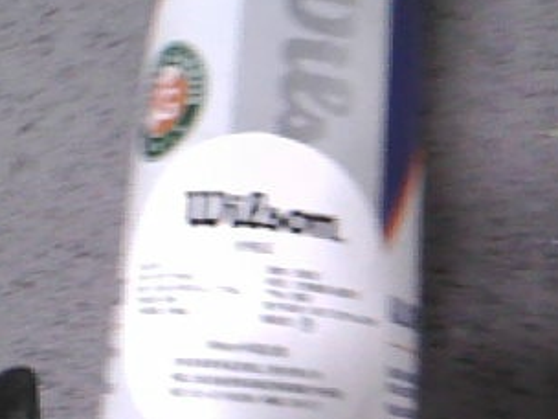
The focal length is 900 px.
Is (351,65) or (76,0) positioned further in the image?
(76,0)

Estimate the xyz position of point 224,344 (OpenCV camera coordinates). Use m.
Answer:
(-0.011, 0.027, 0.185)

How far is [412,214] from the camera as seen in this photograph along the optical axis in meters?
0.216

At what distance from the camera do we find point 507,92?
10.90 inches

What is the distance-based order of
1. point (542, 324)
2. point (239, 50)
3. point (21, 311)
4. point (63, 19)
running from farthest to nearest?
1. point (63, 19)
2. point (21, 311)
3. point (542, 324)
4. point (239, 50)

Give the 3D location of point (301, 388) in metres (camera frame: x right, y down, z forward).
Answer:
(0.005, 0.036, 0.185)

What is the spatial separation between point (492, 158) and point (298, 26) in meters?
0.093

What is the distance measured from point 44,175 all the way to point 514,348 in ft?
0.505

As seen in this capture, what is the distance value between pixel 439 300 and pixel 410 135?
6.4 centimetres

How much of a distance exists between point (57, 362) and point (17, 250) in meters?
0.038

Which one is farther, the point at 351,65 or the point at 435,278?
the point at 435,278

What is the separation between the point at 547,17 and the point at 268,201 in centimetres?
13.8

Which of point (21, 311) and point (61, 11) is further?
point (61, 11)

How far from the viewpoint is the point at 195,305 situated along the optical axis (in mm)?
188

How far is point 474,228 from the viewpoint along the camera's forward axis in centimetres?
26.6

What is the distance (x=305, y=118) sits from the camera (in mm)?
200

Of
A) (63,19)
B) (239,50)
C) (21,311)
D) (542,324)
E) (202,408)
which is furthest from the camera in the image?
(63,19)

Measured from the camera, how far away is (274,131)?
7.80 inches

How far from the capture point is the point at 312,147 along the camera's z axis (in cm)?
19.9

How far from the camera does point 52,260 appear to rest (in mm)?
283

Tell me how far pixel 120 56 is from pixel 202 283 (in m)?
0.133

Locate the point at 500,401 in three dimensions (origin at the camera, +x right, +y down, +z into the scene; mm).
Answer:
(62, 53, 252)

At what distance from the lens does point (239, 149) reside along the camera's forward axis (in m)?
0.197
